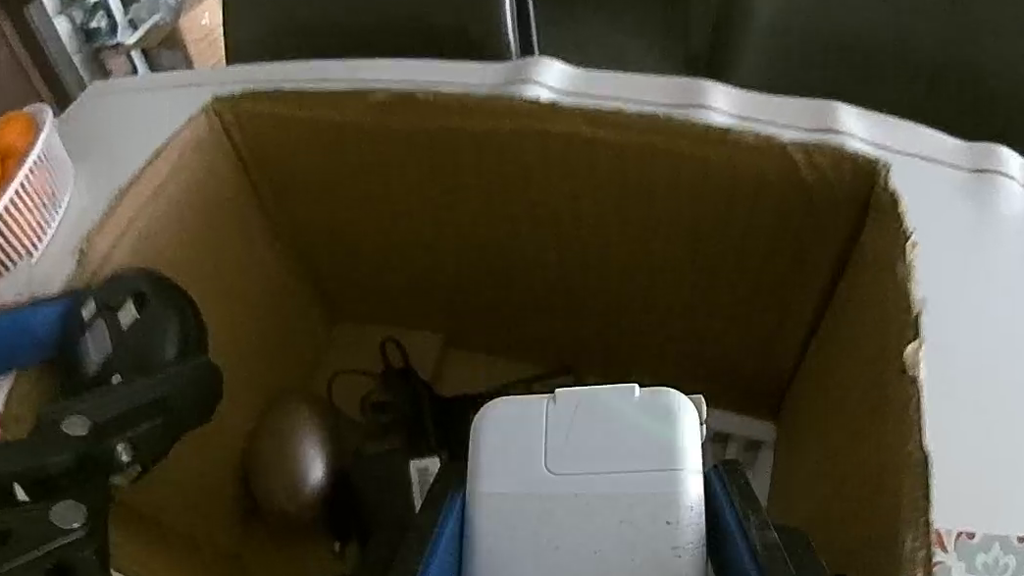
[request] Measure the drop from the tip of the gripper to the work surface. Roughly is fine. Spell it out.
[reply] Five inches
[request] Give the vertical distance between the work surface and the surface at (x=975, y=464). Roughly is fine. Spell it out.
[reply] Zero inches
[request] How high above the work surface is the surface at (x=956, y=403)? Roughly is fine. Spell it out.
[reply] Zero inches
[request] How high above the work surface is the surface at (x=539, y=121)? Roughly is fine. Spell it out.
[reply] Six inches
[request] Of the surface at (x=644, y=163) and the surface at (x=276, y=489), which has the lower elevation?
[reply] The surface at (x=276, y=489)
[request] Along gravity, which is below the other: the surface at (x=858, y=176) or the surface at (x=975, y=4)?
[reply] The surface at (x=975, y=4)
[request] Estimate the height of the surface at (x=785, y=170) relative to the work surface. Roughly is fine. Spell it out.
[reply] Six inches
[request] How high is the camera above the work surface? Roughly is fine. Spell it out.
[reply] Ten inches
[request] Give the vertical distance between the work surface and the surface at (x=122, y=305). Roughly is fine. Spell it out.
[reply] Six inches
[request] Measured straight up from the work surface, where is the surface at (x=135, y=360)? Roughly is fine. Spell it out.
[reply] Six inches
